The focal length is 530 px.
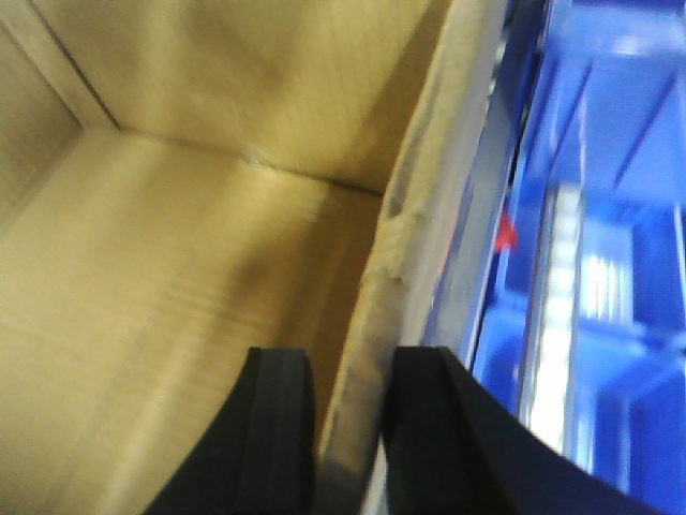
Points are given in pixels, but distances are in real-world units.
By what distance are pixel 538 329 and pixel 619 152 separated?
19.7 centimetres

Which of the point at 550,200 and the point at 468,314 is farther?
the point at 550,200

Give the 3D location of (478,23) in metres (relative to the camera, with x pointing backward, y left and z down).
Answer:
(-0.152, -0.039, -0.062)

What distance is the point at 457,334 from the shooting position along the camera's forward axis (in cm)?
39.0

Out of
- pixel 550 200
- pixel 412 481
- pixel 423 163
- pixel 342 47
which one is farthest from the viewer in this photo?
pixel 550 200

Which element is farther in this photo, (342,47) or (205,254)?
(205,254)

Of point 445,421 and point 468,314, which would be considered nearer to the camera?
point 445,421

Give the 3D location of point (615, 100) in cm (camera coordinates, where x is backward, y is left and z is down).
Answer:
(-46.8, -23.9, -12.2)

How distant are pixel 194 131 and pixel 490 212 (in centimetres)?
24.9

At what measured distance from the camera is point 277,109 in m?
0.326

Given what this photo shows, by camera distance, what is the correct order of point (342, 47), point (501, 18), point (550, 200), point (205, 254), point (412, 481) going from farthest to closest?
1. point (550, 200)
2. point (205, 254)
3. point (342, 47)
4. point (501, 18)
5. point (412, 481)

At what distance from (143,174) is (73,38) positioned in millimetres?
95

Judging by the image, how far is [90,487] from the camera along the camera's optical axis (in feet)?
0.892

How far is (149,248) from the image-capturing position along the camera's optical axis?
13.59 inches

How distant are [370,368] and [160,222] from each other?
28.5cm

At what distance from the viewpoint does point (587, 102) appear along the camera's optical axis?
0.473 metres

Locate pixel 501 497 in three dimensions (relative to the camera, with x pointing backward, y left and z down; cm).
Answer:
(-6.4, -1.9, 3.1)

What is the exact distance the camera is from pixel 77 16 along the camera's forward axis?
311mm

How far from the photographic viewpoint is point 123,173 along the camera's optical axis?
1.244 feet

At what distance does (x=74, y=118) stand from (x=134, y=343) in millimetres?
190

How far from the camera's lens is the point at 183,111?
1.173 feet

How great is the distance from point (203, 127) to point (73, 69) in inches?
3.52

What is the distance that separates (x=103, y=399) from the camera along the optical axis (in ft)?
0.967
